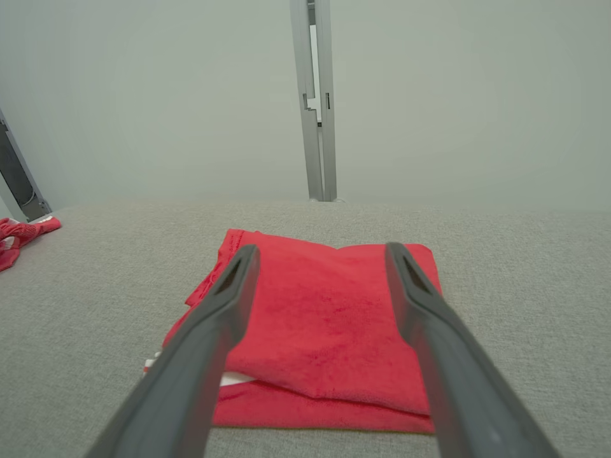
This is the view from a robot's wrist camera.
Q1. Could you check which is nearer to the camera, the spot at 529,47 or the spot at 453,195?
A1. spot at 529,47

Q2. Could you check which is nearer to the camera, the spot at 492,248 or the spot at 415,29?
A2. spot at 492,248

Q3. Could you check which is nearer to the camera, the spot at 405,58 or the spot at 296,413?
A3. spot at 296,413

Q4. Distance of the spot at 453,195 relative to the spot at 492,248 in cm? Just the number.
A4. 44.9

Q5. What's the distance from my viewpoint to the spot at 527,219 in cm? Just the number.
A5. 40.8

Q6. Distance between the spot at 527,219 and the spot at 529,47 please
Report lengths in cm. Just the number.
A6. 40.5

